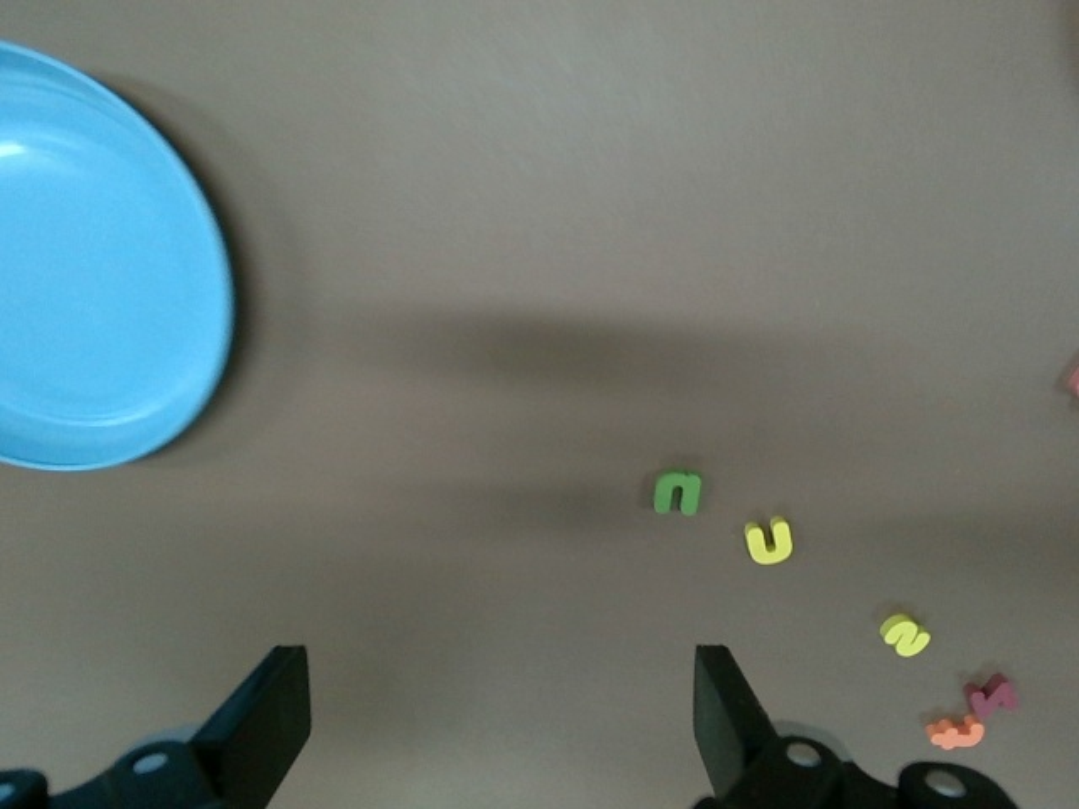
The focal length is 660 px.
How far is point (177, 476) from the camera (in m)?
0.361
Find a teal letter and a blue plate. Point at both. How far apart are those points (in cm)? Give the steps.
Teal letter: pixel (671, 481), depth ≈ 35.0 cm
Blue plate: pixel (113, 260), depth ≈ 32.0 cm
Offset across the image ≈ 30.2 cm
Depth offset = 35.0 - 32.0 = 3.0 cm
Straight-line distance = sqrt(offset across the image^2 + depth offset^2) = sqrt(30.2^2 + 3.0^2) = 30.3 cm
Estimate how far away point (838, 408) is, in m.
0.340
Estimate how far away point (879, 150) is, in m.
0.301
